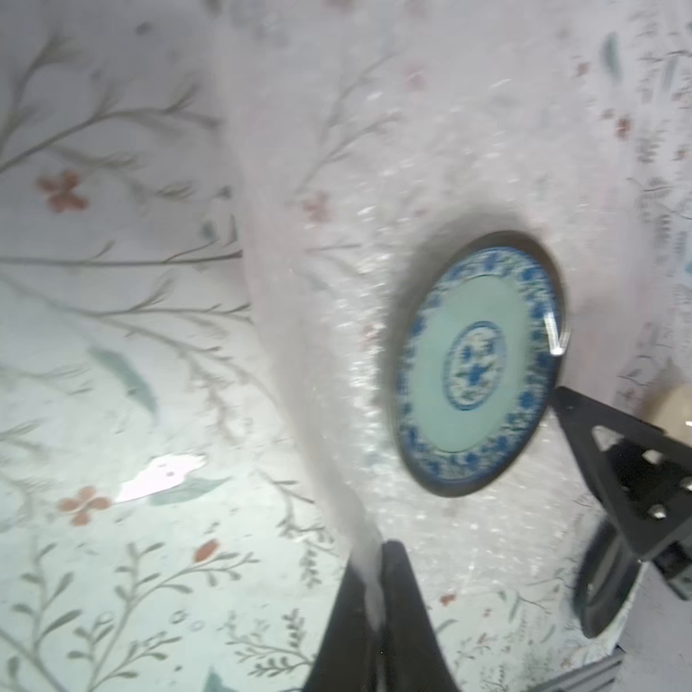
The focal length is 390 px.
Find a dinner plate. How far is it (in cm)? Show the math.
Location: (477, 368)
Endpoints: (460, 495), (494, 233)
Apparent span = sqrt((494 - 460)**2 + (495 - 233)**2) = 264 px
Actual span ~ 14.8 cm
Distance from the camera = focal length * actual span / apparent span = 390 * 14.8 / 264 = 21.9 cm
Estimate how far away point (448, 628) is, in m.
0.297
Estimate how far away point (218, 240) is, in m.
0.144
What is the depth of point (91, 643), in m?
0.152
